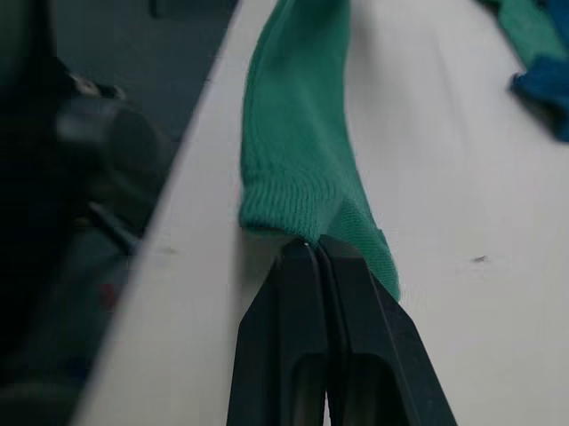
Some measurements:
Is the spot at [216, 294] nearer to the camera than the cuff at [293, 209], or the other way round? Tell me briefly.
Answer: Should be the cuff at [293, 209].
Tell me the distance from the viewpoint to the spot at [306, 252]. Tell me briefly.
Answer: The depth is 7.8 centimeters.
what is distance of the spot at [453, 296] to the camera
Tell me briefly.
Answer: Depth: 16.2 centimeters.
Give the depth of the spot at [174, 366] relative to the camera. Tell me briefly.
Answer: It's roughly 12.5 centimeters from the lens.
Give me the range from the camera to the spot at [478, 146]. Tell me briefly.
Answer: The spot at [478, 146] sits about 22.5 centimeters away.
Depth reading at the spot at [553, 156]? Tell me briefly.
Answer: The spot at [553, 156] sits about 23.9 centimeters away.
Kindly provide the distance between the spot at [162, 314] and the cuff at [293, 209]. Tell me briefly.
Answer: ~7.5 centimeters
